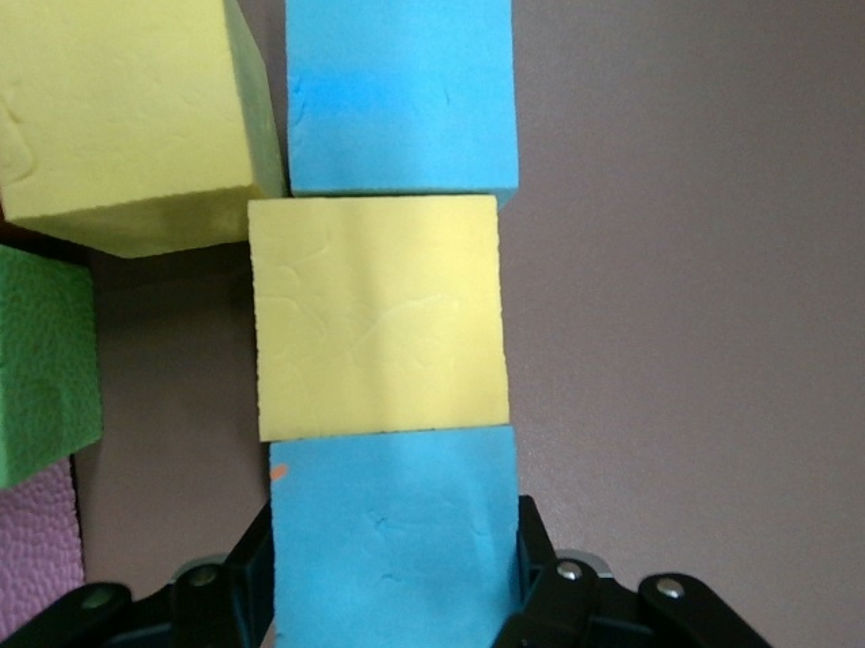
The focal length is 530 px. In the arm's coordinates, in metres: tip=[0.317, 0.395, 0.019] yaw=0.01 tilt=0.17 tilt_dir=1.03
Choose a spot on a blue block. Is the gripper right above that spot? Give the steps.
Blue block: at (392, 520)
Going straight down, the gripper lands at: (401, 516)
Error right in the picture: about -0.003 m
Error up in the picture: about 0.012 m
Picture right, in the arm's axes = (cos(yaw), sin(yaw)) = (cos(0.01), sin(0.01)) = (1.000, 0.010)
Picture up, in the arm's axes = (-sin(yaw), cos(yaw)) = (-0.010, 1.000)
Move = error right * picture right + error up * picture up = -0.003 * (1.000, 0.010) + 0.012 * (-0.010, 1.000) = (-0.003, 0.012) m
New position = tip + move = (0.317, 0.395) + (-0.003, 0.012) = (0.314, 0.407) m
Length of the move = sqrt((-0.003)^2 + 0.012^2) = 0.012 m
Lined up (within 0.02 m)? 0.012 < 0.02, so yes
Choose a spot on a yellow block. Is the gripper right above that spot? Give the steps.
Yellow block: at (379, 317)
Going straight down, the gripper lands at: (401, 516)
Error right in the picture: about -0.005 m
Error up in the picture: about 0.061 m
Picture right, in the arm's axes = (cos(yaw), sin(yaw)) = (cos(0.01), sin(0.01)) = (1.000, 0.010)
Picture up, in the arm's axes = (-sin(yaw), cos(yaw)) = (-0.010, 1.000)
Move = error right * picture right + error up * picture up = -0.005 * (1.000, 0.010) + 0.061 * (-0.010, 1.000) = (-0.006, 0.061) m
New position = tip + move = (0.317, 0.395) + (-0.006, 0.061) = (0.311, 0.456) m
Length of the move = sqrt((-0.006)^2 + 0.061^2) = 0.061 m
Lined up (within 0.02 m)? 0.061 >= 0.02, so no
